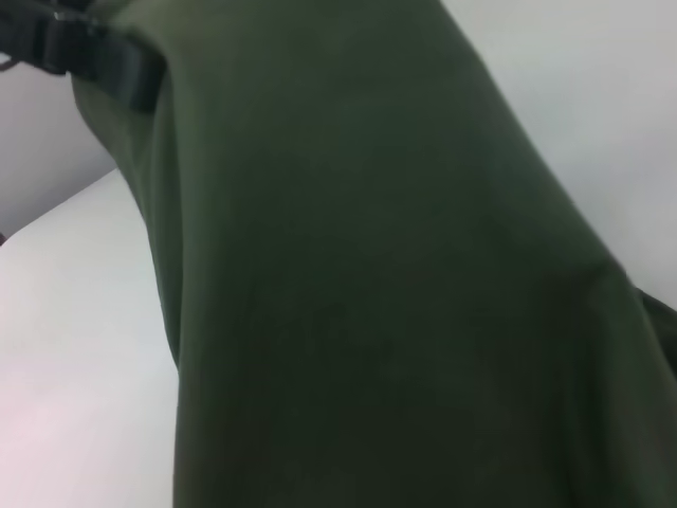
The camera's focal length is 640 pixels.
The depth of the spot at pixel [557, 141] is 38.0cm.
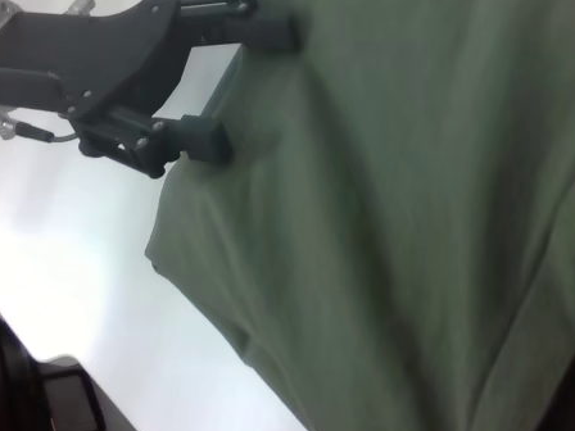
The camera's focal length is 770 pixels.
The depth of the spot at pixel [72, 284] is 53.4cm.
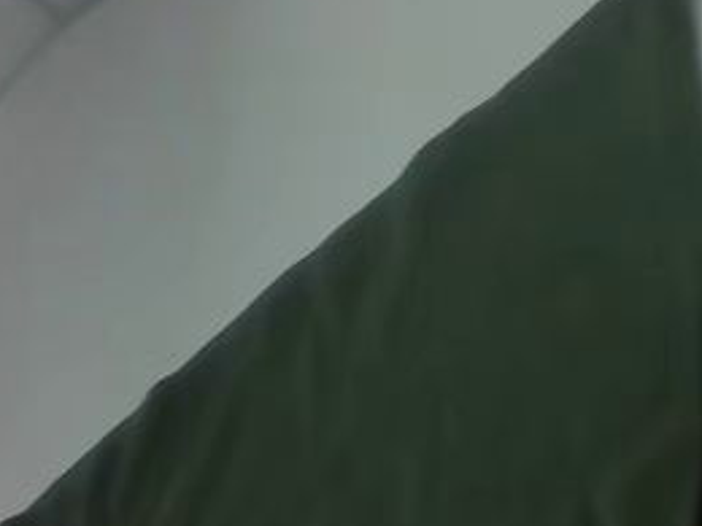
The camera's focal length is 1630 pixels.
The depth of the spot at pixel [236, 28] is 84.4cm.
